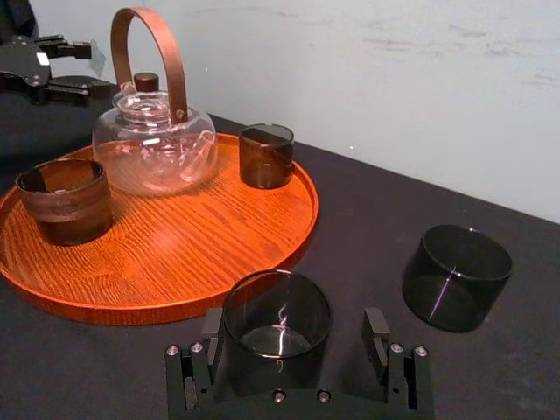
- the point at 434,269 z distance from camera: 254 mm.
- camera depth of the point at 415,18: 407 mm.
- sensor-to-point at 520,289 distance: 313 mm.
- the point at 389,221 → the point at 522,307 length: 147 mm.
